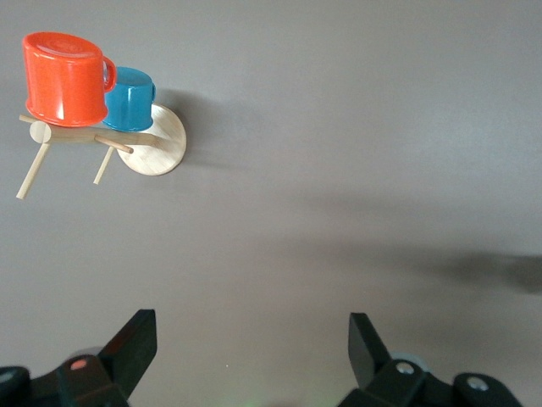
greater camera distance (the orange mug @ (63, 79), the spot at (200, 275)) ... the spot at (200, 275)
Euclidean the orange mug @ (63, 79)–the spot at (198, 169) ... 0.32 meters
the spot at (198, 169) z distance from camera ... 0.62 meters
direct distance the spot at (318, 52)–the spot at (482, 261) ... 0.51 meters
